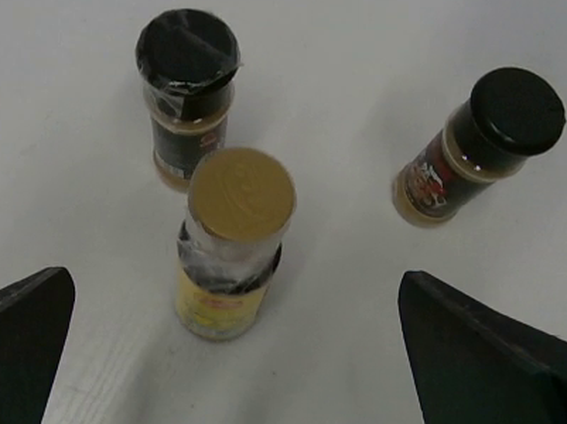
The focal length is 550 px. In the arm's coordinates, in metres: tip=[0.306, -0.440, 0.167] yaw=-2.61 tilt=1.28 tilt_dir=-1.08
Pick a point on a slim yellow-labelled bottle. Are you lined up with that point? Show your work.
Slim yellow-labelled bottle: at (231, 253)
Where the gripper would land if it went straight down: (207, 360)
Gap right in the image: about -0.001 m
Gap up in the image: about 0.008 m
Image right, in the arm's axes = (cos(yaw), sin(yaw)) = (cos(-2.61), sin(-2.61)) = (-0.862, -0.507)
Image up, in the arm's axes = (-sin(yaw), cos(yaw)) = (0.507, -0.862)
Move = gap right * image right + gap up * image up = -0.001 * (-0.862, -0.507) + 0.008 * (0.507, -0.862) = (0.005, -0.006) m
New position = tip + move = (0.306, -0.440) + (0.005, -0.006) = (0.311, -0.446) m
Distance to move = sqrt(0.005^2 + (-0.006)^2) = 0.008 m
Lined up (within 0.02 m)? 0.008 < 0.02, so yes
